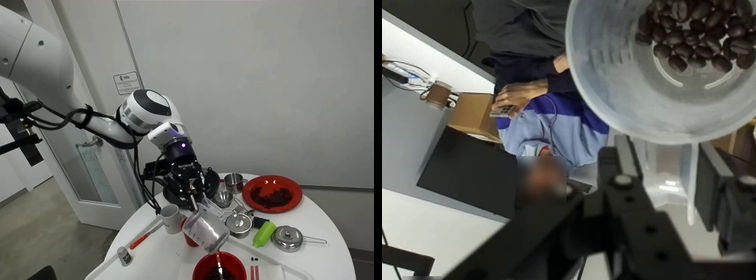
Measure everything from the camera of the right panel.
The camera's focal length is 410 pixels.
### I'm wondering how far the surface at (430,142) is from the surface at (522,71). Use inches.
Roughly 33.3 in.

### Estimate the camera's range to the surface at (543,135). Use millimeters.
The surface at (543,135) sits about 1809 mm away.

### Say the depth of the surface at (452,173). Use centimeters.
Approximately 221.2 cm.

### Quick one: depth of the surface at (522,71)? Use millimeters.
The camera is 1609 mm from the surface at (522,71).

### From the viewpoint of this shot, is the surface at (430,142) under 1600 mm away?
No

